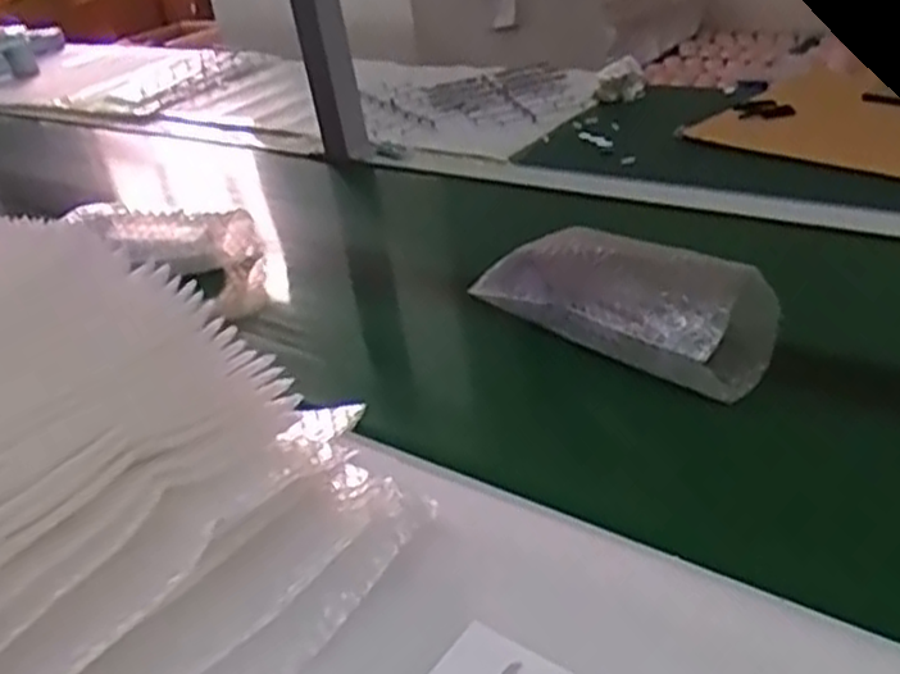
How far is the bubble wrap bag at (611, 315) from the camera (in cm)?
63.1
